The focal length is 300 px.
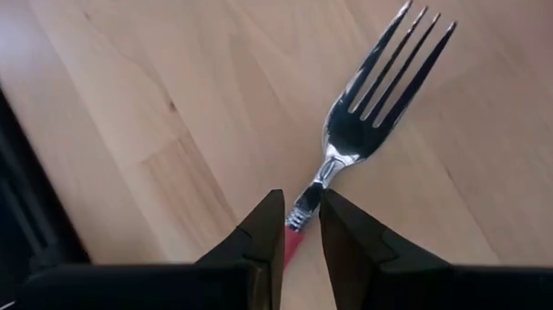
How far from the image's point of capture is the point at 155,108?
0.153m

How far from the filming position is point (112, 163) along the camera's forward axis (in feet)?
0.530

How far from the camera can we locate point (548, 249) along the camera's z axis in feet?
0.399

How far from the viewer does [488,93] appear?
0.397 feet

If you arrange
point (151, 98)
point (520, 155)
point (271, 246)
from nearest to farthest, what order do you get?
point (271, 246) → point (520, 155) → point (151, 98)

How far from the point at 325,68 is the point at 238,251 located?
0.321 ft

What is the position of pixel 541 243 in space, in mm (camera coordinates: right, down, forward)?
(109, 36, 122)

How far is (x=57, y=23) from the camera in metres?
0.161

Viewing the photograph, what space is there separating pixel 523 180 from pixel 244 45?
0.439 feet

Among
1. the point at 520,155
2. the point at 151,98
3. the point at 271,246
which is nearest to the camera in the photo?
the point at 271,246

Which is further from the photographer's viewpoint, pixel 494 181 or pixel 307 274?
pixel 307 274

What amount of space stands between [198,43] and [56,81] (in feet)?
0.292

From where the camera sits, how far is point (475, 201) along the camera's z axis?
0.126 meters

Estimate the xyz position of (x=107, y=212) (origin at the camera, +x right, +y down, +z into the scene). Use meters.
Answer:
(-0.095, 0.032, 0.165)

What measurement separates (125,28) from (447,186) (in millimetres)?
174

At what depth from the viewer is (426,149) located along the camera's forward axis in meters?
0.128

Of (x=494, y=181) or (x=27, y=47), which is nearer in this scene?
(x=494, y=181)

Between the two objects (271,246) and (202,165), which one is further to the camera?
(202,165)

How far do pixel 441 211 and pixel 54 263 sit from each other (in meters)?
0.203

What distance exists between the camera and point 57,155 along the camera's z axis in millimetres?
169

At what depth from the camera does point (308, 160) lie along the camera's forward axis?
0.139m

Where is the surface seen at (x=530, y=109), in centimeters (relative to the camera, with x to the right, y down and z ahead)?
(10.2, -1.8, 11.8)

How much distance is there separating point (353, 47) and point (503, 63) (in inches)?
2.34
